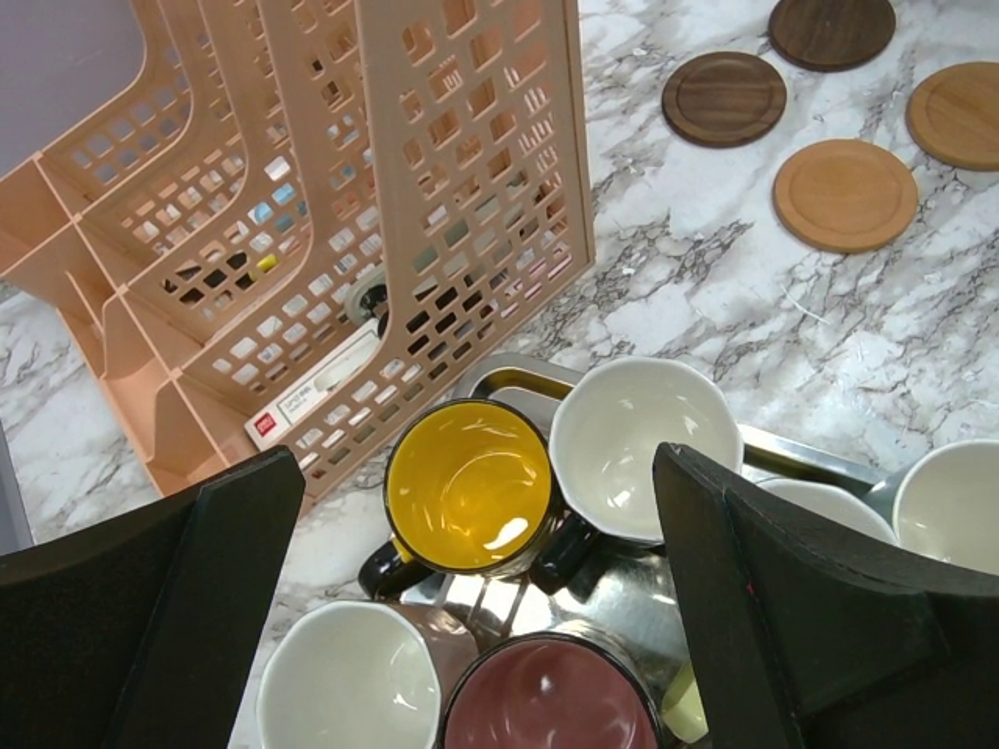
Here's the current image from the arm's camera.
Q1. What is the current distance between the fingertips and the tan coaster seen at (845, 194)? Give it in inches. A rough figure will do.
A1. About 15 in from the tan coaster seen at (845, 194).

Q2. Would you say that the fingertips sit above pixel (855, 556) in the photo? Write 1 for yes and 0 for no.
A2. 1.

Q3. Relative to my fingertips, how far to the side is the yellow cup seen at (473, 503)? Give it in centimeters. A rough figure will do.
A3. 1 cm left.

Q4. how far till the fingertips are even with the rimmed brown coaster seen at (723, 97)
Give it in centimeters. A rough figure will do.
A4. Still 38 cm.

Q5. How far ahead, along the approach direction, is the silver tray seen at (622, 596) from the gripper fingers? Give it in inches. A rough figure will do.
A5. Around 2 in to go.

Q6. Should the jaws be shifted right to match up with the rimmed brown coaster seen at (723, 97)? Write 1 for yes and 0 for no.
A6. 1

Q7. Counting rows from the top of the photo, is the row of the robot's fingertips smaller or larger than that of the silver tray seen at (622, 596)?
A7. The row number is smaller for the robot's fingertips.

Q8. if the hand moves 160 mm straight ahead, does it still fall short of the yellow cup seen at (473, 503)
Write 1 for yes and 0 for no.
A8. 0

